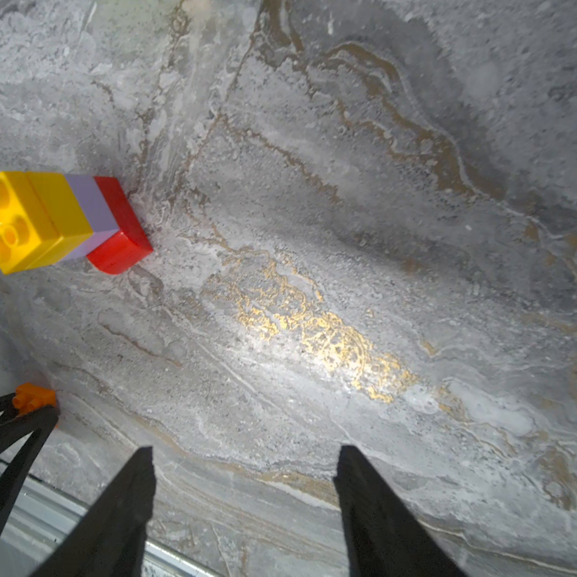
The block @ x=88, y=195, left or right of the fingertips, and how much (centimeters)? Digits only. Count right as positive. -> -8.5
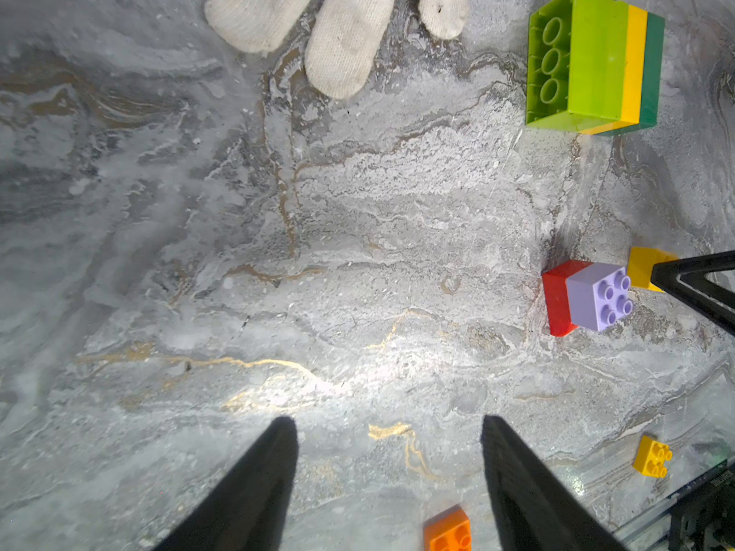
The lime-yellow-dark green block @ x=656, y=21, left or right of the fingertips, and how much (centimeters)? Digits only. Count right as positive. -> 17.5
